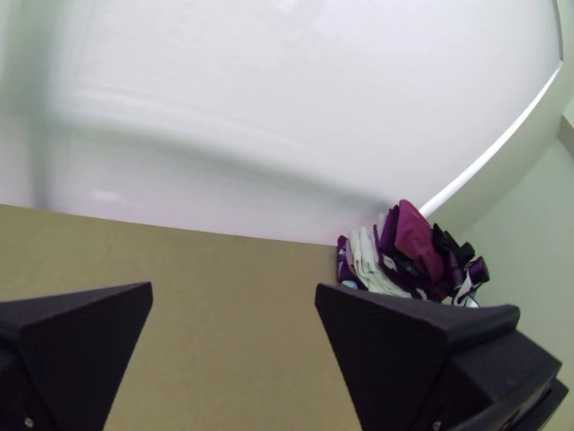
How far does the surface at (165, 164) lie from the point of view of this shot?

About 0.472 m.

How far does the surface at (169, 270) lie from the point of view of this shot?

About 0.473 m.

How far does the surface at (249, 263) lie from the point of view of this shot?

About 0.605 m.

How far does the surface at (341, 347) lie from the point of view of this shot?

About 0.090 m.

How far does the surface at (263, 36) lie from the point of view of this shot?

About 0.350 m.

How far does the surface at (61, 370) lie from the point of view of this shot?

About 0.040 m.

